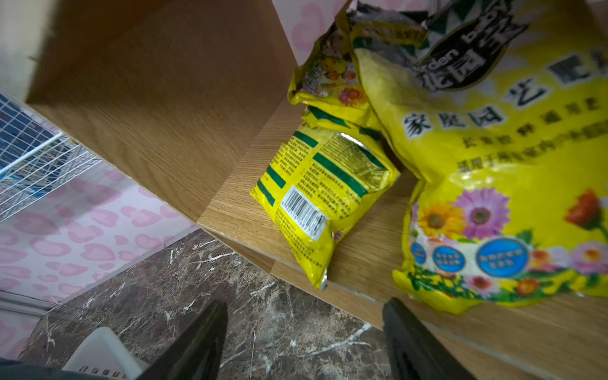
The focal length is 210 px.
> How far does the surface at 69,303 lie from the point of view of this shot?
585 millimetres.
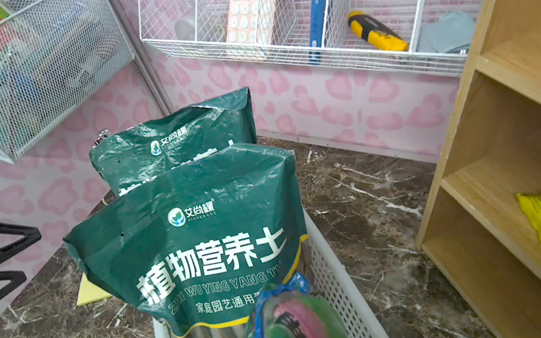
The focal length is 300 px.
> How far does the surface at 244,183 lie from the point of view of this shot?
262 millimetres.
